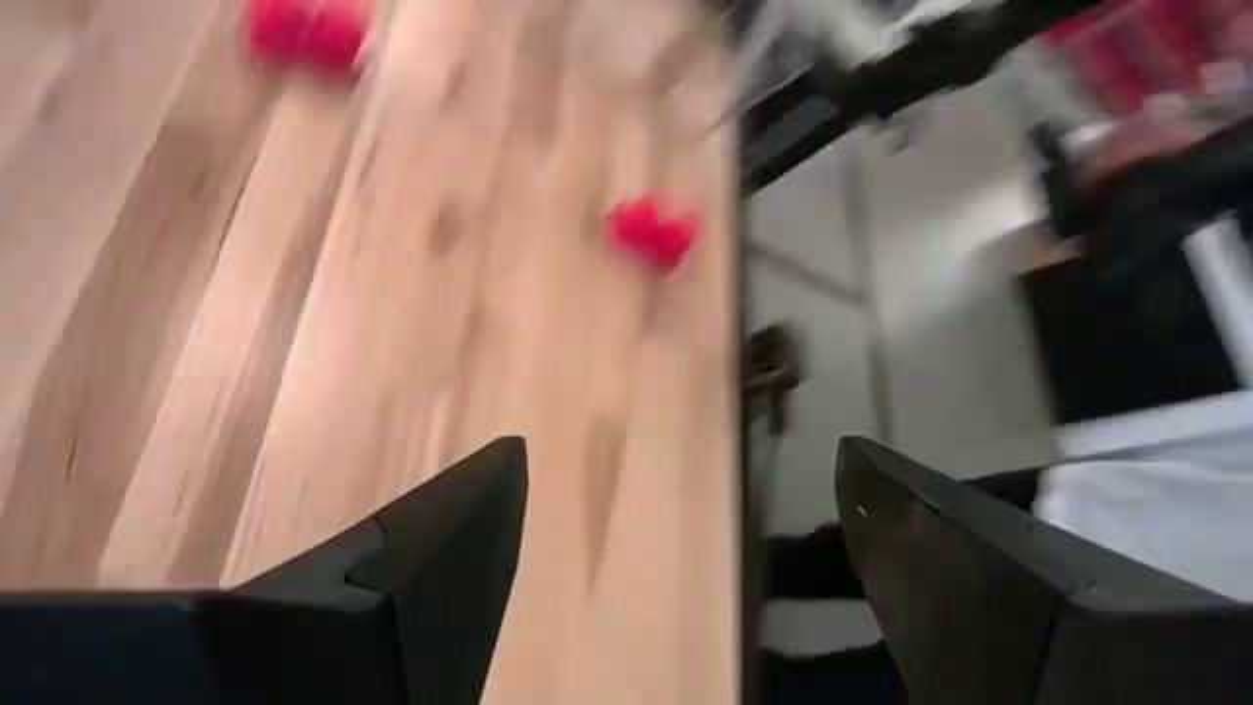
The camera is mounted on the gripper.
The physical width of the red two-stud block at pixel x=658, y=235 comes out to 38 mm.
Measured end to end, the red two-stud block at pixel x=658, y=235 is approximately 63 mm.
